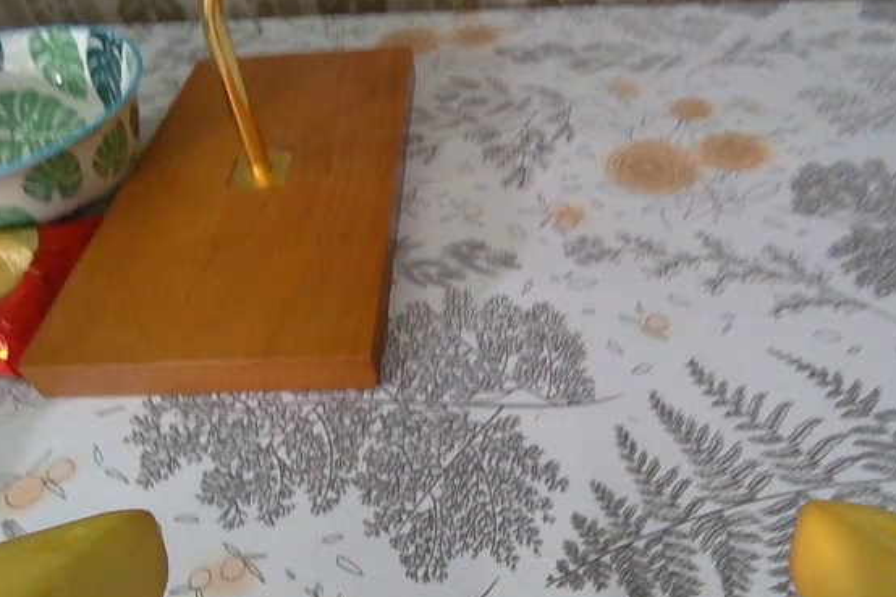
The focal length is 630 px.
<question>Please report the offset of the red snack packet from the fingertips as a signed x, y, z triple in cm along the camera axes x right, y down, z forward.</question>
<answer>(-17.4, -4.4, 13.9)</answer>
